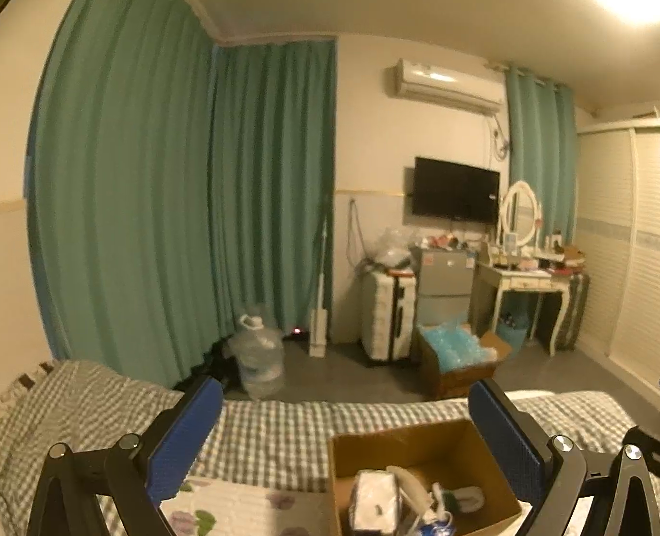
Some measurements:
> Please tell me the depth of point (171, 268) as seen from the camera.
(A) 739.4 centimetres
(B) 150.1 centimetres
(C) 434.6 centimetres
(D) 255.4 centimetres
B
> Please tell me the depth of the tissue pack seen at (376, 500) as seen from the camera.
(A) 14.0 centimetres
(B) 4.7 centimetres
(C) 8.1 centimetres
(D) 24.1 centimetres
D
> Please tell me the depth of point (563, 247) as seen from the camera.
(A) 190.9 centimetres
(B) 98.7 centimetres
A
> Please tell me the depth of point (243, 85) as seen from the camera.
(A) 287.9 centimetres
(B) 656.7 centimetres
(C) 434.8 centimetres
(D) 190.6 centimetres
D
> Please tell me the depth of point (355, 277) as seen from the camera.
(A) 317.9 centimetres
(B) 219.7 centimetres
B
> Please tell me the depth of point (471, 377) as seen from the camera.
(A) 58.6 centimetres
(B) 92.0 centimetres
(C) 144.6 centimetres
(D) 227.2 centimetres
C
